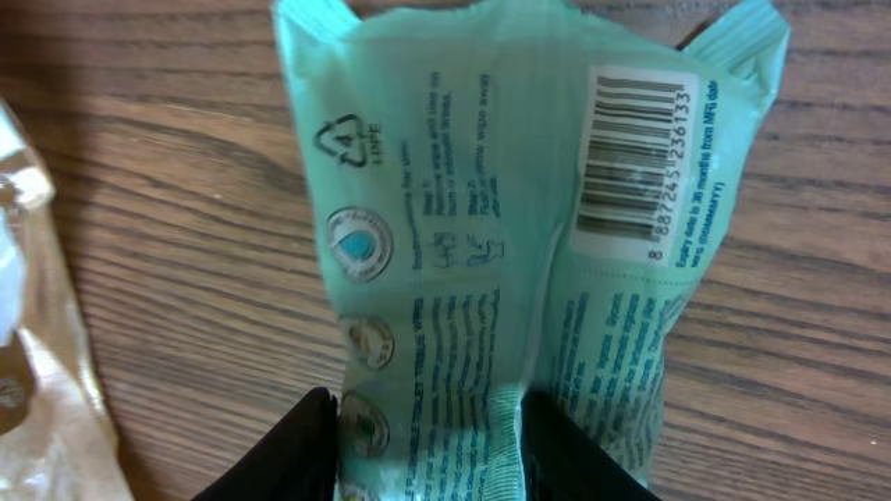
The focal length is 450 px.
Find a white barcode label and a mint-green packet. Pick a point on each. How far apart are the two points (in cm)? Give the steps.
White barcode label: at (638, 131), depth ~ 7.1 cm
Mint-green packet: at (524, 141), depth ~ 7.5 cm
Difference in the image plane ~ 1.7 cm
Depth difference = 7.5 - 7.1 = 0.4 cm
Total distance = sqrt(difference in the image plane**2 + depth difference**2) = sqrt(1.7**2 + 0.4**2) = 1.7 cm
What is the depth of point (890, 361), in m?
0.093
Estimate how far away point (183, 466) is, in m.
0.146
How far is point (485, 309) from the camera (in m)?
0.082
